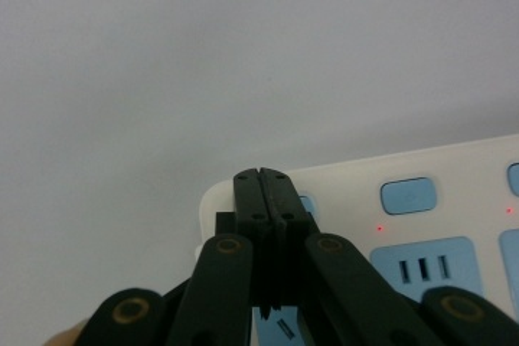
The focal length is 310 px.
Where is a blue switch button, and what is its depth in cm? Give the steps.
Pixel: (408, 195)
Opposite edges: (381, 201), (436, 191)
Apparent size = √((436 - 381)² + (201 - 191)²) = 56 px
Actual size ≈ 1.9 cm
Distance = focal length × actual size / apparent size = 310 × 1.9 / 56 = 10.5 cm
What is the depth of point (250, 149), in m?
0.146
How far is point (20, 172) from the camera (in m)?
0.157
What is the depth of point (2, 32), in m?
0.166
